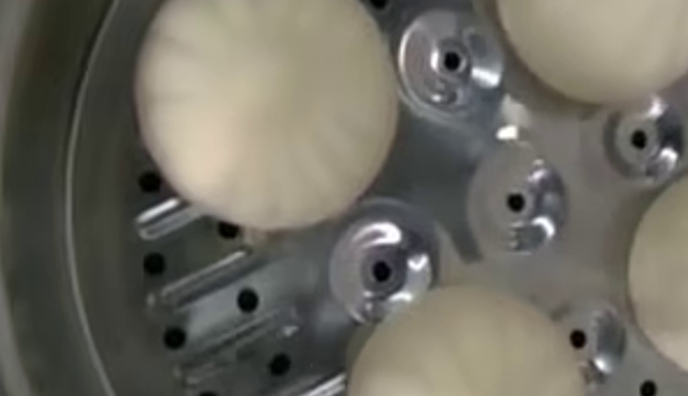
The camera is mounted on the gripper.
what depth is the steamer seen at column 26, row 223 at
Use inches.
Roughly 7.5 in.
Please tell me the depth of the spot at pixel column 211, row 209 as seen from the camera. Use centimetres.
Roughly 22.4 cm.
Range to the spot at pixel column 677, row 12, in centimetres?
Roughly 21.8 cm.
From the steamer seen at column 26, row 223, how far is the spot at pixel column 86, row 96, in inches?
Roughly 1.9 in.
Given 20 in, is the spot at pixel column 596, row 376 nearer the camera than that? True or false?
True.
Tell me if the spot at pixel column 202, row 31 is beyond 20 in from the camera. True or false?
False.
